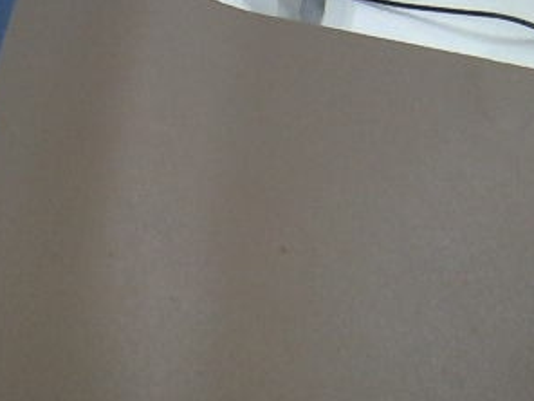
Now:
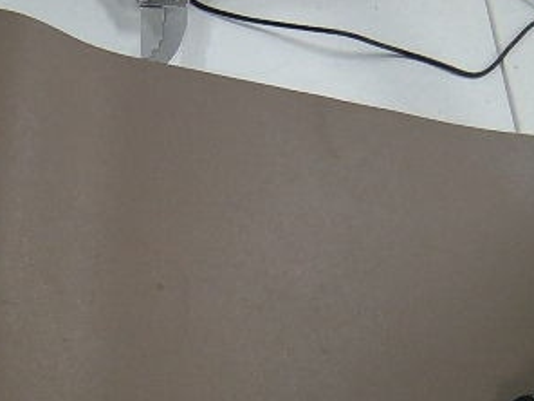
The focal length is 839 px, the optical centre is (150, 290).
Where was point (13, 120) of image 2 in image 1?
[132, 75]
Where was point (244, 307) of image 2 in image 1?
[380, 277]
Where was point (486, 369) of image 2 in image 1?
out of view
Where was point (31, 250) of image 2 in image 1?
[143, 205]
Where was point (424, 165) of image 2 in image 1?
out of view
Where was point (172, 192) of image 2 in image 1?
[301, 152]
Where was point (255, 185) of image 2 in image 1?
[396, 148]
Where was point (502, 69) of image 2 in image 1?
out of view
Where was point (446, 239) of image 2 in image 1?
out of view
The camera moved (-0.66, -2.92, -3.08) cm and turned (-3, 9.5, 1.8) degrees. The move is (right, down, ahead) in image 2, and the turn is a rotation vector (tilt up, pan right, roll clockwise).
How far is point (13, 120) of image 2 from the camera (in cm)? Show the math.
Match in image 1: (132, 75)
Lens distortion: small
Without the rotation = (132, 75) rotated by (3, -9.5, -1.8) degrees = (-18, 26)
Parallax in y = 26 - 120 = -94 px
Pixels from centre = 26 - 290 = -264 px
Depth = (focal length * move down - pixels from centre * move ahead) / parallax = (839 * (-2.92) - (-264) * (-3.08)) / (-94) = (-2449.88 - 813.12) / (-94) = -3263 / (-94) = 34.7 cm
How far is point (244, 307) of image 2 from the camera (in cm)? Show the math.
Match in image 1: (380, 277)
Lens distortion: small
Without the rotation = (380, 277) rotated by (3, -9.5, -1.8) degrees = (235, 229)
Parallax in y = 229 - 307 = -78 px
Pixels from centre = 229 - 290 = -61 px
Depth = (focal length * move down - pixels from centre * move ahead) / parallax = (839 * (-2.92) - (-61) * (-3.08)) / (-78) = (-2449.88 - 187.88) / (-78) = -2637.76 / (-78) = 33.8 cm
